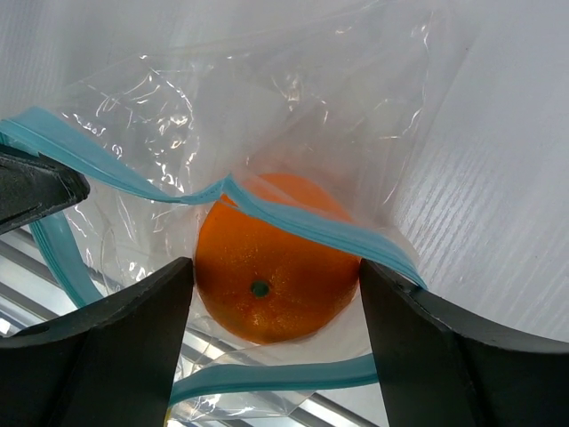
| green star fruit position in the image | No green star fruit in view |
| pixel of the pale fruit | Not in this picture |
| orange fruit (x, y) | (x=271, y=267) |
